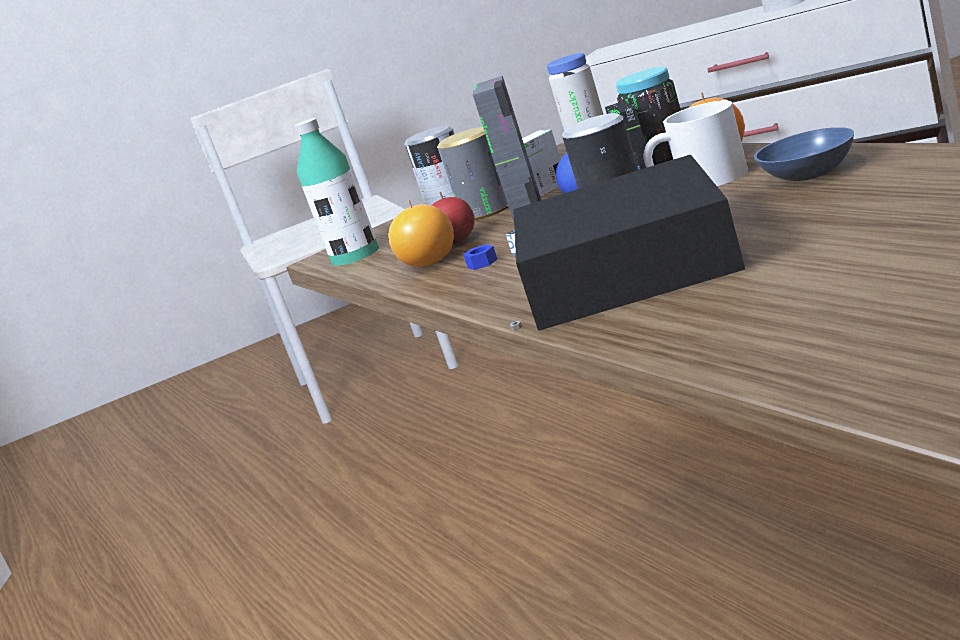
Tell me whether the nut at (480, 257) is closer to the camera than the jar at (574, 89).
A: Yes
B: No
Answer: A
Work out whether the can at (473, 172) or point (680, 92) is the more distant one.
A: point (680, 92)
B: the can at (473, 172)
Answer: A
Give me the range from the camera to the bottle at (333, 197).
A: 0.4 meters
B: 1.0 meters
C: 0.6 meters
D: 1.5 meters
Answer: D
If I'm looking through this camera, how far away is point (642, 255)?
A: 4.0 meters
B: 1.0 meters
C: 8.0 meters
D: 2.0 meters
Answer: B
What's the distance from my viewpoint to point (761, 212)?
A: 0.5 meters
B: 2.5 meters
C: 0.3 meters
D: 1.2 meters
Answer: D
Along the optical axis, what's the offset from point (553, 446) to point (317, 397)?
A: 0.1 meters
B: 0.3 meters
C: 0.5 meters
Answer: C
